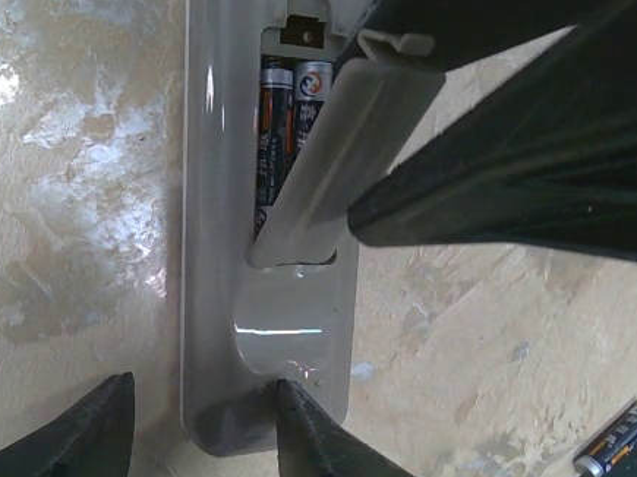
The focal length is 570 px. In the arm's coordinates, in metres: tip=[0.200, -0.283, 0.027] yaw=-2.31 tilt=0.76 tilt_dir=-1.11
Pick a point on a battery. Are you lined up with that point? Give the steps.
Battery: pixel (621, 436)
Going straight down, the gripper lands at: (203, 389)
Offset right in the image: about 0.186 m
Offset up in the image: about -0.043 m
Image right, in the arm's axes = (cos(yaw), sin(yaw)) = (cos(-2.31), sin(-2.31)) = (-0.674, -0.739)
Image up, in the arm's axes = (-sin(yaw), cos(yaw)) = (0.739, -0.674)
Move = offset right * image right + offset up * image up = 0.186 * (-0.674, -0.739) + (-0.043) * (0.739, -0.674) = (-0.157, -0.108) m
Goal = tip + move = (0.200, -0.283) + (-0.157, -0.108) = (0.043, -0.391) m
Length of the move = sqrt((-0.157)^2 + (-0.108)^2) = 0.191 m
Lined up (within 0.02 m)? 0.191 >= 0.02, so no
